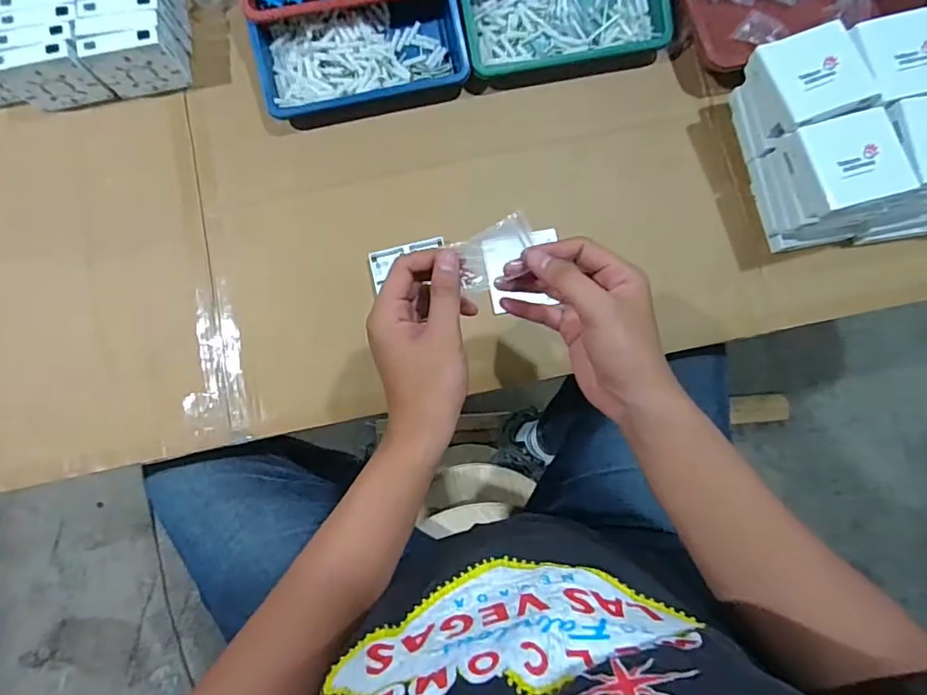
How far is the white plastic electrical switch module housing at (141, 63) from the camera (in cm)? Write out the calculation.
Opposite edges: (83, 64), (188, 49)
Actual size: about 11.9 cm
Apparent size = sqrt((188 - 83)^2 + (64 - 49)^2) = 106 px
Focal length: about 540 px
Distance from the camera = focal length * actual size / apparent size = 540 * 11.9 / 106 = 60.6 cm
